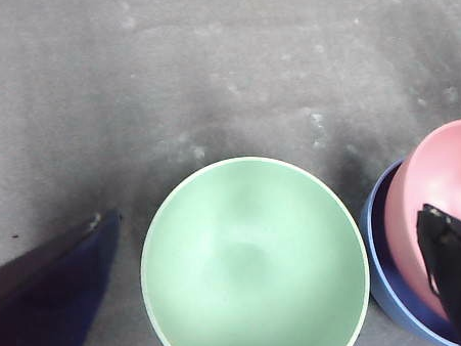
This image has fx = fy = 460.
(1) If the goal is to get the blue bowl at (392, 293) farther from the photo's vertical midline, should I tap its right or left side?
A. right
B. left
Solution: B
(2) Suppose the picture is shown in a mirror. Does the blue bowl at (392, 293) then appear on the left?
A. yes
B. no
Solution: A
